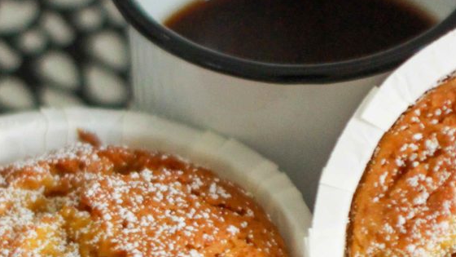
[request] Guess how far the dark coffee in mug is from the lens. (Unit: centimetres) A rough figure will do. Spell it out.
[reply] thirty-one centimetres
